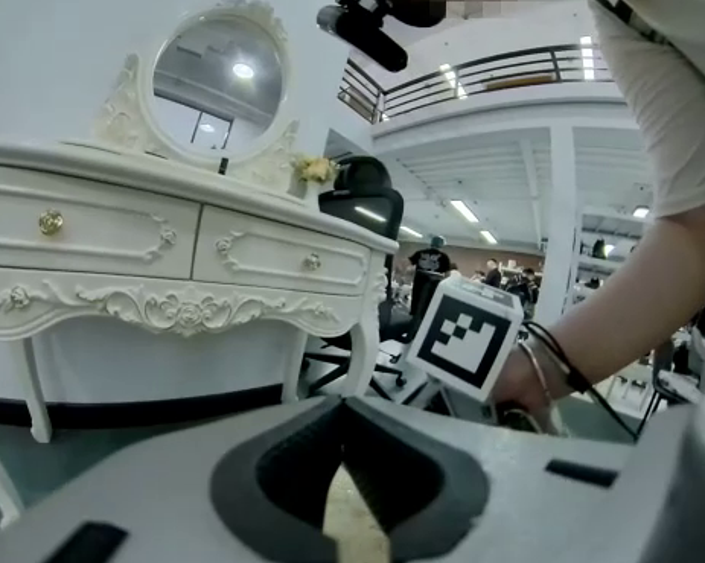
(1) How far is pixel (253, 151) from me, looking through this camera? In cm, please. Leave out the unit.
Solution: 66.6
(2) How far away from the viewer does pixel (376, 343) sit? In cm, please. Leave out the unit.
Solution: 64.1
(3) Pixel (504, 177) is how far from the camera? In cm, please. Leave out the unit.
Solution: 314.3
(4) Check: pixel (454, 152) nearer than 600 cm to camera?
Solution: yes
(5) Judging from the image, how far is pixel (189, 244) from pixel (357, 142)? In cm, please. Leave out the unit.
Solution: 326.5
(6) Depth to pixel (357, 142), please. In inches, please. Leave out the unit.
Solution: 115.5
